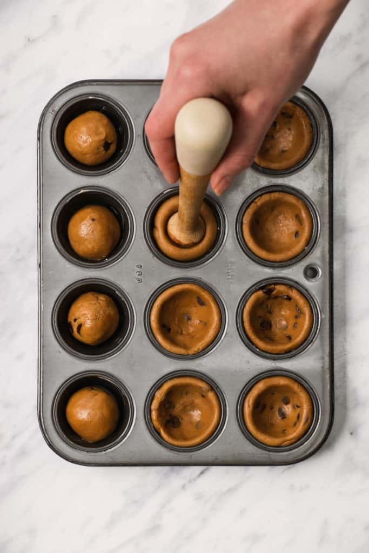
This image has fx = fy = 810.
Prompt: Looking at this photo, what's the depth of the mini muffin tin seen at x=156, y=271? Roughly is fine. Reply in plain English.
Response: The mini muffin tin seen at x=156, y=271 sits about 55 centimeters away.

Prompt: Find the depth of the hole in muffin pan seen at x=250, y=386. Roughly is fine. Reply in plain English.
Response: Close to 55 centimeters.

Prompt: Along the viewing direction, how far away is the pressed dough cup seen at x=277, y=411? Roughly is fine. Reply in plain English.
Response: About 56 centimeters from the camera.

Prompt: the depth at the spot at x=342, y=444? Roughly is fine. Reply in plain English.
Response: Roughly 59 centimeters.

